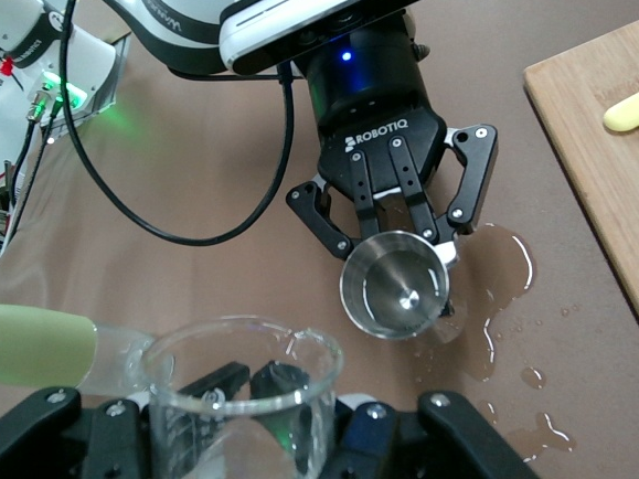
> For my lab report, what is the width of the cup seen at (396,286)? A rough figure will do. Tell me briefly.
The width of the cup seen at (396,286) is 5 cm.
